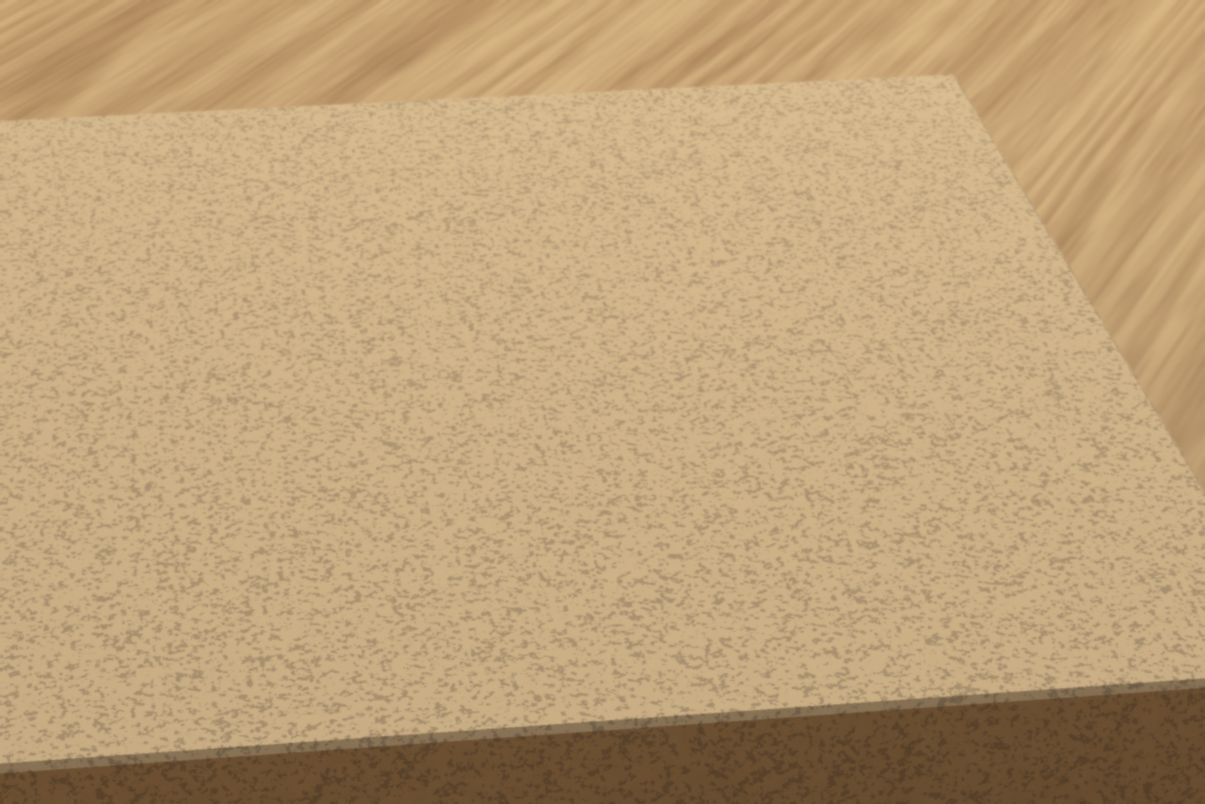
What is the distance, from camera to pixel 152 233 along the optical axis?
47.0 centimetres

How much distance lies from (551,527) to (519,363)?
46 mm

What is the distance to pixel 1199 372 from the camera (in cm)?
50.3

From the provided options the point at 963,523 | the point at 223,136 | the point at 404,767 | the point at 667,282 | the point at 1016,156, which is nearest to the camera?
the point at 404,767

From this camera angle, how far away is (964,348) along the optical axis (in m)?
0.435

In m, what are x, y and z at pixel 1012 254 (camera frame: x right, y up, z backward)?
(0.062, 0.022, -0.463)

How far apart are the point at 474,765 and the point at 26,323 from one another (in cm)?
12.6

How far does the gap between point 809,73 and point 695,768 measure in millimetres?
287

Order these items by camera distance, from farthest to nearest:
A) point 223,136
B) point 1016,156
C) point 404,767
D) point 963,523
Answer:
point 1016,156
point 223,136
point 963,523
point 404,767

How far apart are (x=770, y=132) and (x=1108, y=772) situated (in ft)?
0.558

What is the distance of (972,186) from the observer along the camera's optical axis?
485mm

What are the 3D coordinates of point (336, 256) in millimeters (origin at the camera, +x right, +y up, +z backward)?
(-40, 22, -463)

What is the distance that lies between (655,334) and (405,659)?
0.299 ft

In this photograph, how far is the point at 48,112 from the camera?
0.603m

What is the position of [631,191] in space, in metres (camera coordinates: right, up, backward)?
(0.005, 0.033, -0.484)

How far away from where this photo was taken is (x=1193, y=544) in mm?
386

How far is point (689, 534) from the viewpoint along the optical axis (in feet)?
1.276

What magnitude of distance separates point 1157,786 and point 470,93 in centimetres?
28.4

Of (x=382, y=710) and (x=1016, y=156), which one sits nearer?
(x=382, y=710)

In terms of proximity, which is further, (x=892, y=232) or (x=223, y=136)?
(x=223, y=136)

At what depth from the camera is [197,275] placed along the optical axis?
0.457m

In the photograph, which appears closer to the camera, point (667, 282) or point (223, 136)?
point (667, 282)

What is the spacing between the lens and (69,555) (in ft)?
1.262
